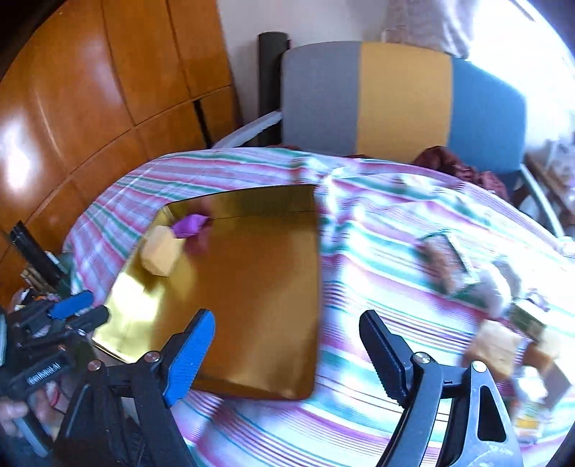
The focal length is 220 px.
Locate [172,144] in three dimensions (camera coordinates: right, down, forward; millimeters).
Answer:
(-604, -569, 964)

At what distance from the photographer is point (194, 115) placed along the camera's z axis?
100.6 centimetres

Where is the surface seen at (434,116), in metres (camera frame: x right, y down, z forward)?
(0.563, -0.511, 0.579)

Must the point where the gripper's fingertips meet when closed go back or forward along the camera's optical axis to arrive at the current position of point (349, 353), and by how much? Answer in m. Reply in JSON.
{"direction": "forward", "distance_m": 0.067}

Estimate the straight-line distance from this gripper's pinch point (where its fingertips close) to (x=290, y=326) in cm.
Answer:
11.2

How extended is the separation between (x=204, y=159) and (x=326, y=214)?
0.445m

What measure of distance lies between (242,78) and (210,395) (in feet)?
5.190

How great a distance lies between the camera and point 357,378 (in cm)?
18.1

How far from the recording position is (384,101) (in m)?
0.655

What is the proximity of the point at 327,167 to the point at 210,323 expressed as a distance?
0.411 metres

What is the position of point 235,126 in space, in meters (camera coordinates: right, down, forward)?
(-0.344, -0.844, 1.295)

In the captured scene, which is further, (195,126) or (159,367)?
(195,126)

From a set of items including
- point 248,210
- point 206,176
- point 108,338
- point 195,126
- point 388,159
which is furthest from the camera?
point 195,126

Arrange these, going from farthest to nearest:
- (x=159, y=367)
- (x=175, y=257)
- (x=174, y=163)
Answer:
1. (x=174, y=163)
2. (x=175, y=257)
3. (x=159, y=367)

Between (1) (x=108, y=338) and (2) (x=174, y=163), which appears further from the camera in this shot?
(2) (x=174, y=163)

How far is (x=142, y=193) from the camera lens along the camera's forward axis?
21.42 inches

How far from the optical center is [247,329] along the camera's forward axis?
236 mm

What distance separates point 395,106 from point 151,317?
976mm

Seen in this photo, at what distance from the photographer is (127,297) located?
25.7cm

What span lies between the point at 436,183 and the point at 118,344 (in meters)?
0.617

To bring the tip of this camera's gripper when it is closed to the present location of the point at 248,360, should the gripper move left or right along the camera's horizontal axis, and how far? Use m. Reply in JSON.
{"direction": "left", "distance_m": 0.041}

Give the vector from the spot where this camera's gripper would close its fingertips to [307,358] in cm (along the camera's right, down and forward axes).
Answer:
(2.0, 7.2, 7.6)

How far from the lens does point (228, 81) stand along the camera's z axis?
1085mm

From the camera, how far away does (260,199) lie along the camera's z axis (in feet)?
1.114

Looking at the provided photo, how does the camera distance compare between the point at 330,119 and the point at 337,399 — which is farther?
the point at 330,119

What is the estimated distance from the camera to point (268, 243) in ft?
1.044

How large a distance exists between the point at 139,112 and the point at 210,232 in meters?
0.915
